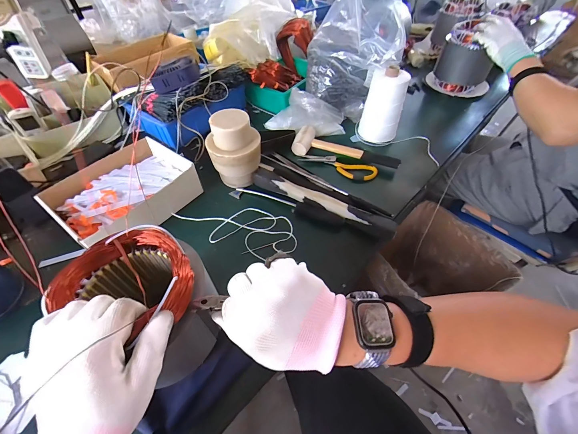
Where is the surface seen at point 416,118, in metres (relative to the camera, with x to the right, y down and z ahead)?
(0.458, -0.352, 0.934)

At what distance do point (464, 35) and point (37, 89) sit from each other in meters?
1.191

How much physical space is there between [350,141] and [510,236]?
28.00 inches

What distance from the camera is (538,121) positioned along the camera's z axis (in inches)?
23.62

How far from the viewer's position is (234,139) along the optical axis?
51.4 centimetres

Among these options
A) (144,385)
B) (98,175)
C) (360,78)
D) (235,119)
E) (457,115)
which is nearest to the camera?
(144,385)

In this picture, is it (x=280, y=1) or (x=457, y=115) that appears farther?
(x=280, y=1)

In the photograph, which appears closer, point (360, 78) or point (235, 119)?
point (235, 119)

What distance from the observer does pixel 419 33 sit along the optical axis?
1357mm

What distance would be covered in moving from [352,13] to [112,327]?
2.464 feet

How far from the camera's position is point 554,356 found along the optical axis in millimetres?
238

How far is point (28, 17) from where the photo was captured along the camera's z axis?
1.969ft

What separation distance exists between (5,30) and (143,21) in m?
0.677

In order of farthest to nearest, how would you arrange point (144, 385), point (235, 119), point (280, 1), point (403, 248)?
1. point (403, 248)
2. point (280, 1)
3. point (235, 119)
4. point (144, 385)

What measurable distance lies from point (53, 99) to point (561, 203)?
1.433 metres

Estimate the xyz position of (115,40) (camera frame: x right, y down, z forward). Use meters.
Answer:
(-0.751, -0.765, 1.131)

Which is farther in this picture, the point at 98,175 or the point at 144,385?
the point at 98,175

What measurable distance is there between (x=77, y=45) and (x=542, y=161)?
1.567 meters

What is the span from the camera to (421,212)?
1.051 meters

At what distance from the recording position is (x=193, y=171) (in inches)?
21.56

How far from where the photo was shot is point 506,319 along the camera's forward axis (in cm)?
26.2

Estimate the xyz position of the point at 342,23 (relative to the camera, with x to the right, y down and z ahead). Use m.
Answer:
(0.131, -0.478, 0.642)

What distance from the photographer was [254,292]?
0.763ft
